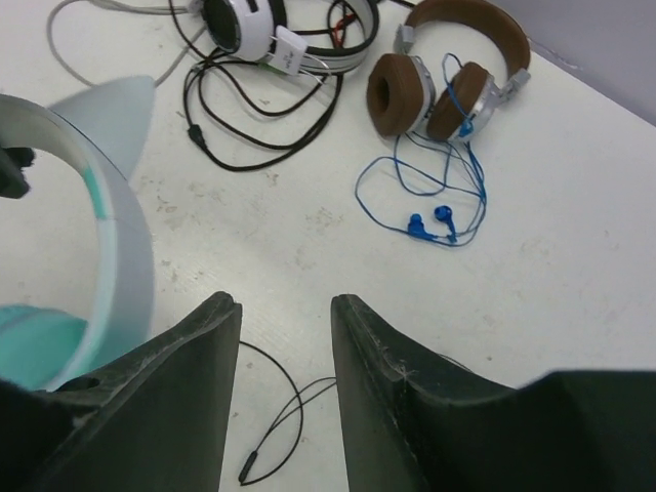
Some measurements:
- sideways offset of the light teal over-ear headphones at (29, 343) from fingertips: 8 cm to the left
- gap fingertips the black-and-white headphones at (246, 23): 37 cm
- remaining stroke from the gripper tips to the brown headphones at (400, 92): 31 cm
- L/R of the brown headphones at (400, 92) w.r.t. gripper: right
